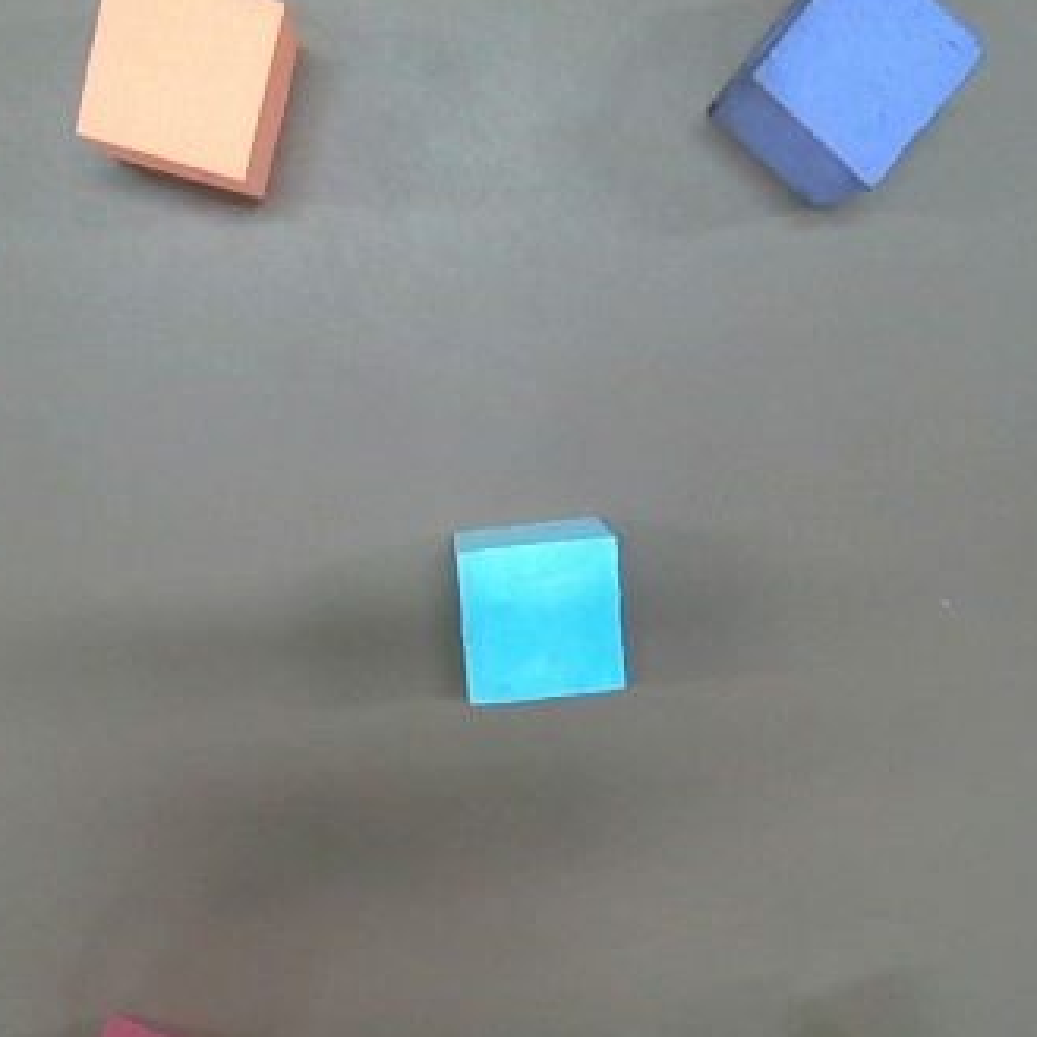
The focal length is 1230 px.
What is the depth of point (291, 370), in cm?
49.9
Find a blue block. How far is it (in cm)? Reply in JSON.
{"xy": [862, 61], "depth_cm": 41.8}
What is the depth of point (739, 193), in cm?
48.6
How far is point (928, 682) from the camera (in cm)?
53.7
